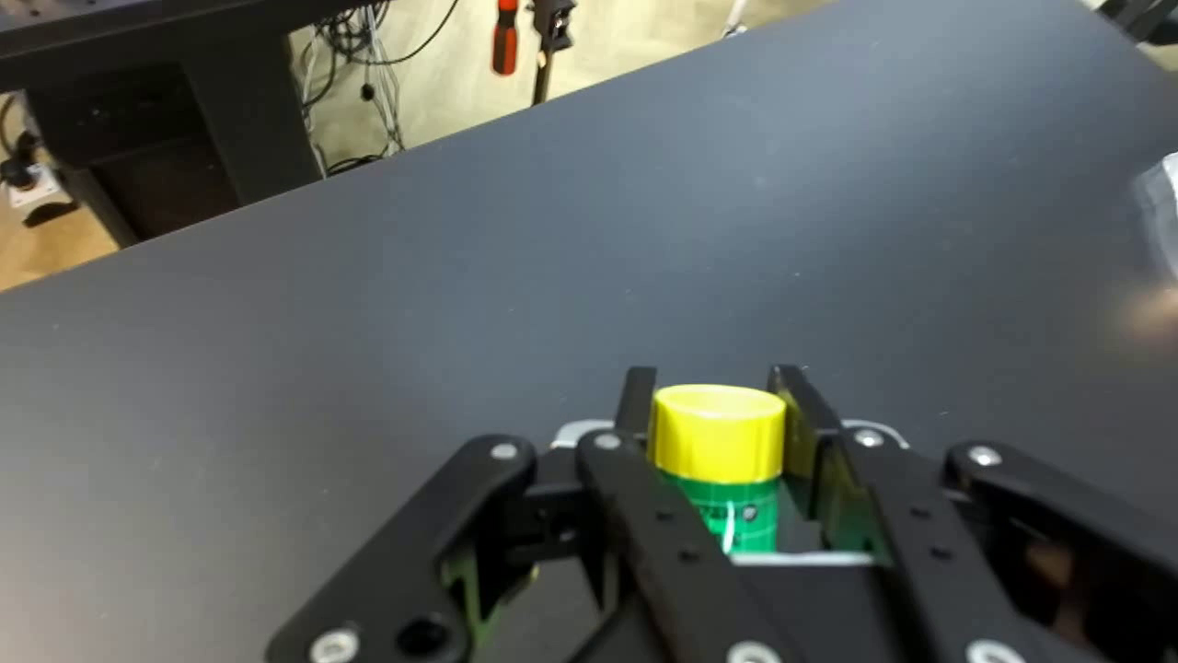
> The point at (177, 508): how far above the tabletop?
0 centimetres.
